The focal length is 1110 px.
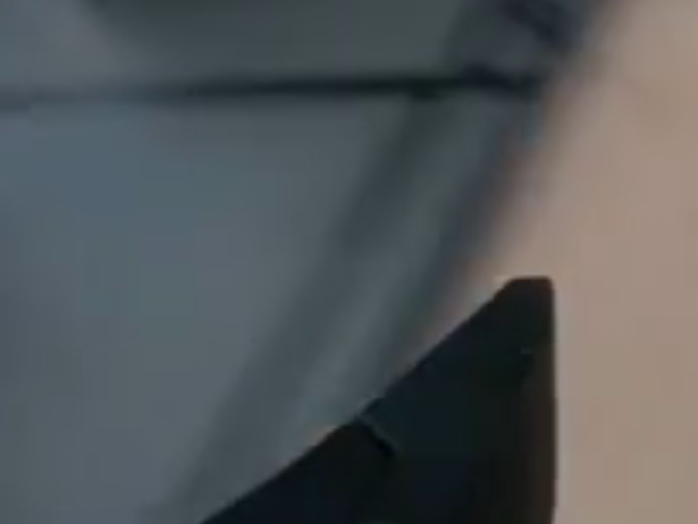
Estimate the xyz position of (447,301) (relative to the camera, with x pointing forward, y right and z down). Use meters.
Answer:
(0.624, 0.057, 0.022)

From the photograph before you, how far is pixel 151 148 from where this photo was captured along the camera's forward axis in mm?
2880

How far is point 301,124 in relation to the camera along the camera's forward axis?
259.0 centimetres

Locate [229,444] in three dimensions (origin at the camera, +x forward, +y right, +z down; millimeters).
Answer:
(2036, -193, 311)

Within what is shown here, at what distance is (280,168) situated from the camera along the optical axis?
251.6 centimetres

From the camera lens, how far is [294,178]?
2454 millimetres

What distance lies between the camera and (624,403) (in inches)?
20.23

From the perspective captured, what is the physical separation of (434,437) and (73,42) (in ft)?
12.02

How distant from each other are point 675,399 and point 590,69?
0.27m

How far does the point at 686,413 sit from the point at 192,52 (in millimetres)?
2754

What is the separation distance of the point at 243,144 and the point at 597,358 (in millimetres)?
2175

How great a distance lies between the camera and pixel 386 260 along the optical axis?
2122 mm

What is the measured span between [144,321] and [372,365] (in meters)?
1.84

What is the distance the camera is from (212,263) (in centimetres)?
241.8

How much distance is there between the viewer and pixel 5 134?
10.996ft

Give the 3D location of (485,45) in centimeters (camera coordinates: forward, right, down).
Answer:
(239.8, 30.0, -47.5)

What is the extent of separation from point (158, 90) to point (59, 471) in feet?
3.88

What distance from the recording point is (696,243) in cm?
55.0
